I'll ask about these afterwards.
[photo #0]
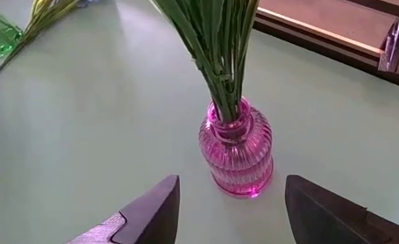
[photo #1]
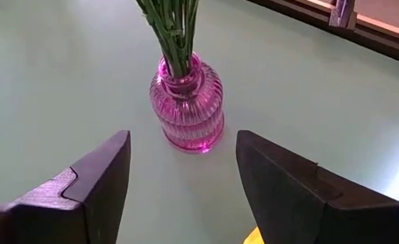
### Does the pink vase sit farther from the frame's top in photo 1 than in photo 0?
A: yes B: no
B: no

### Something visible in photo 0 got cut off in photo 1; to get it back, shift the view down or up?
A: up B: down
A: up

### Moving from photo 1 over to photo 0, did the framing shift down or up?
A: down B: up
B: up

